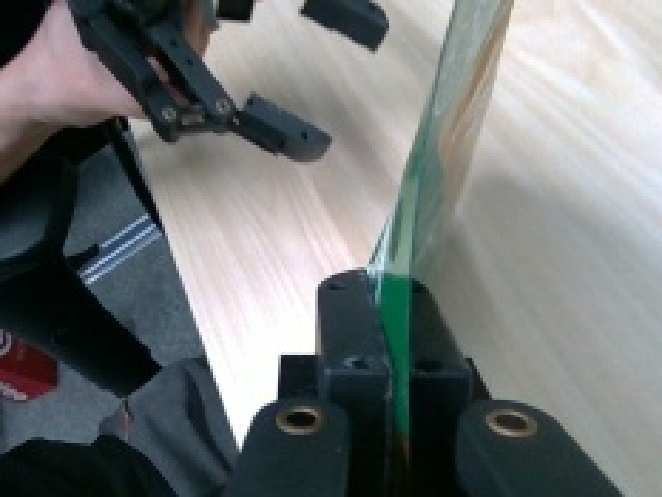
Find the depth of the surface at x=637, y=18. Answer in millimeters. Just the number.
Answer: 313
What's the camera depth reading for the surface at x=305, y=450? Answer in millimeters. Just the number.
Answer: 64
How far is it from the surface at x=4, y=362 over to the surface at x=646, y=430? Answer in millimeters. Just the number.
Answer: 1245
